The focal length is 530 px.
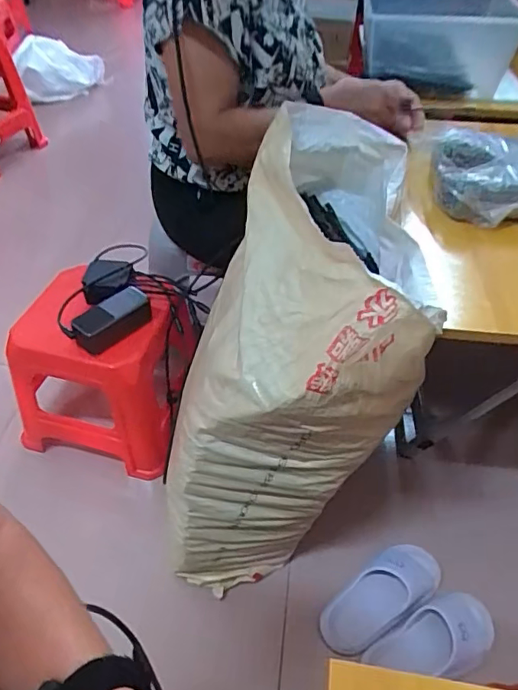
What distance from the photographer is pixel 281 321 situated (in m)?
0.563

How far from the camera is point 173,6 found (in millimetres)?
653

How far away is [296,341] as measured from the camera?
1.756 ft

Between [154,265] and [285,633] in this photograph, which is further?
[154,265]

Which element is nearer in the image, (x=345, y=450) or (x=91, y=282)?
(x=345, y=450)

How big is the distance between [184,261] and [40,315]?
0.290 meters

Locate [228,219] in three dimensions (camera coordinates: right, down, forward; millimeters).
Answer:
(-54, -217, 915)

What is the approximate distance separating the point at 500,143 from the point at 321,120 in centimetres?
34.3

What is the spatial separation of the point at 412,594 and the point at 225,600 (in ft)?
0.991

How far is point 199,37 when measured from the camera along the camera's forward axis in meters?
0.678

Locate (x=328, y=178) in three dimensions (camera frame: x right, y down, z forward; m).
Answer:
(0.110, -0.263, 0.844)

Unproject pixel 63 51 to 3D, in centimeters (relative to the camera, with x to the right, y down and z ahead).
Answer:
(-63.5, -95.4, 172.2)

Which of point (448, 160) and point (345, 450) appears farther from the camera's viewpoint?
point (448, 160)

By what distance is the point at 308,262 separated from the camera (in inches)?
21.73

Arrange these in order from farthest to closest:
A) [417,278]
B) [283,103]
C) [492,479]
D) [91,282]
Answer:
[492,479], [91,282], [283,103], [417,278]

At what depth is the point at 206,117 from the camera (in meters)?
0.748

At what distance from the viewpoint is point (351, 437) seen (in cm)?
62.0

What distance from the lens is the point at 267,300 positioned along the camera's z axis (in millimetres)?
581

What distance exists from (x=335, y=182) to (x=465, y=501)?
0.707m

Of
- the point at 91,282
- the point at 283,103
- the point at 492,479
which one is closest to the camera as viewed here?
the point at 283,103

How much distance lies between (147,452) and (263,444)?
0.390 m

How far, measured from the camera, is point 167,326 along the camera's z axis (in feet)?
3.126

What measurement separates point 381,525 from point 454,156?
754mm
